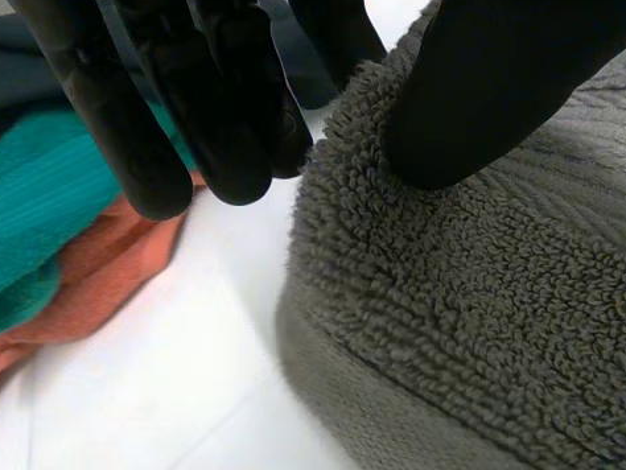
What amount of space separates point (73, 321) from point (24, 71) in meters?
0.150

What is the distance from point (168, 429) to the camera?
23.7 cm

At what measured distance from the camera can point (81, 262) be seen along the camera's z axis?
30.5 centimetres

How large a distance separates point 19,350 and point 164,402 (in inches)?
6.39

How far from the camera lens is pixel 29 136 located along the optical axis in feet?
0.930

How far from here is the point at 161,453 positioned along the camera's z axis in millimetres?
231

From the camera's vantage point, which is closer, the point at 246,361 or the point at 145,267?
the point at 246,361

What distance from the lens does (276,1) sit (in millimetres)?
305

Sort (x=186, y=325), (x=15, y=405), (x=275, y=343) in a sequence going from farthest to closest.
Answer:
(x=15, y=405), (x=186, y=325), (x=275, y=343)

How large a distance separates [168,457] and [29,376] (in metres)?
0.167

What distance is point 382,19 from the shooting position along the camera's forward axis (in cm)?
34.5

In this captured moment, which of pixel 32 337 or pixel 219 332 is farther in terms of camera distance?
pixel 32 337

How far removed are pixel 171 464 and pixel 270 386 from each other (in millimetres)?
57

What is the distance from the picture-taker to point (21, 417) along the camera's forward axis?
31.7 centimetres

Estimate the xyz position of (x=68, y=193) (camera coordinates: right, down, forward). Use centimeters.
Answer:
(-13.3, -2.3, 27.5)

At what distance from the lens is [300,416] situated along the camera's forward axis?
7.89 inches

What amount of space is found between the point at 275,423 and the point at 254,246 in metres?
0.101

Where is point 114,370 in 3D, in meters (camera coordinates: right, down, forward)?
(-0.111, 0.075, 0.288)

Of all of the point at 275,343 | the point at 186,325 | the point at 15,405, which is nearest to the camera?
the point at 275,343

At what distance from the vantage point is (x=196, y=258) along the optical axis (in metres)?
0.305

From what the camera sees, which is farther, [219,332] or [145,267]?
[145,267]

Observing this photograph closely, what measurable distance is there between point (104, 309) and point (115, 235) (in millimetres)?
47

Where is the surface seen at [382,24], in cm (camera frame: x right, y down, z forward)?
(4.6, -14.1, 34.2)
